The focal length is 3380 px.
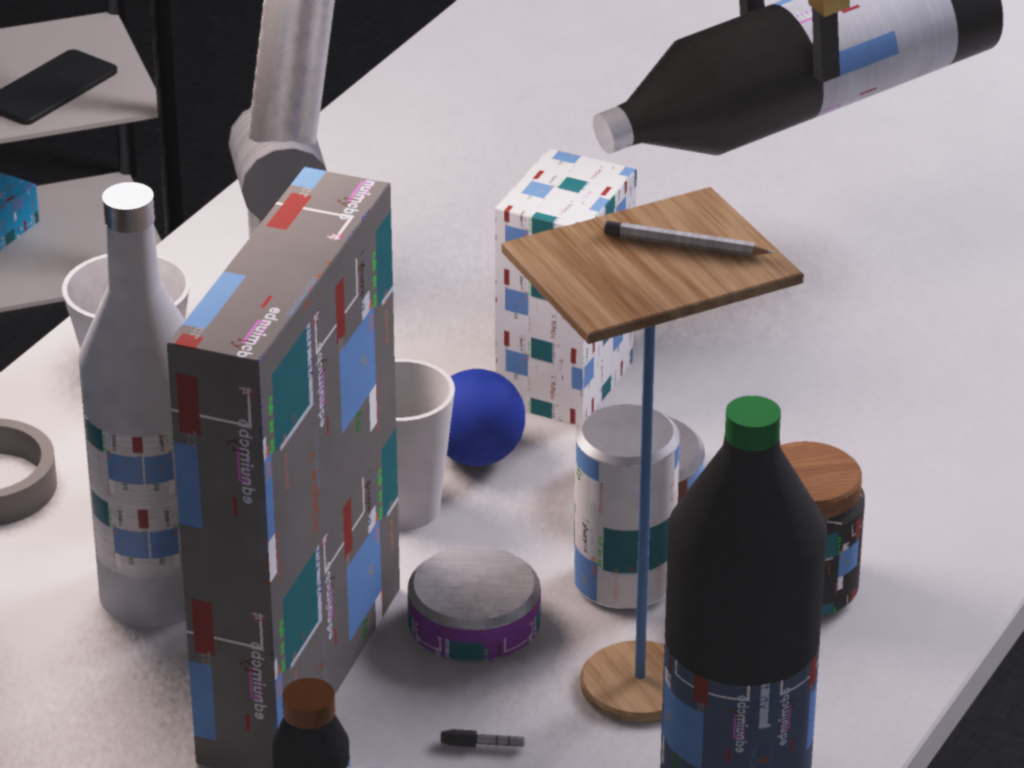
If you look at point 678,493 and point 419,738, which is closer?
point 419,738

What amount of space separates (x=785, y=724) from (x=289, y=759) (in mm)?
284

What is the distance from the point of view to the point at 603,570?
7.117 feet

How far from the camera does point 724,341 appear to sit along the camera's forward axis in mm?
2445

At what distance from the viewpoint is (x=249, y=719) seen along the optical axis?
6.651 ft

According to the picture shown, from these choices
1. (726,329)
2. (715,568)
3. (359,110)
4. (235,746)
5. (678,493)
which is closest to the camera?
(715,568)

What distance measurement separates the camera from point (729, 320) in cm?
246.8

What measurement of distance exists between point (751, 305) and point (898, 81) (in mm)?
195

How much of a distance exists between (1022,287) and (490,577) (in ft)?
1.826

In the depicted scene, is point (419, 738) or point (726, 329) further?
point (726, 329)

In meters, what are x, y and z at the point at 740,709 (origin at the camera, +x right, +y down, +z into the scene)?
(0.128, 0.182, 1.893)

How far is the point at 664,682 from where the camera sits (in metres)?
1.931

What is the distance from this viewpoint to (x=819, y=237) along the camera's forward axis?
8.403 ft

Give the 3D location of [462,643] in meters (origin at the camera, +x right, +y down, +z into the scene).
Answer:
(-0.031, 0.163, 2.130)

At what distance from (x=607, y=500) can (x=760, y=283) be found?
0.264 metres

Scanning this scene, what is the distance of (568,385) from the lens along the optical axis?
2.341 metres

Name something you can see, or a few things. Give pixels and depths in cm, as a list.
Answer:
- bottle (775,71): 238.8 cm

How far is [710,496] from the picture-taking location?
1.845m
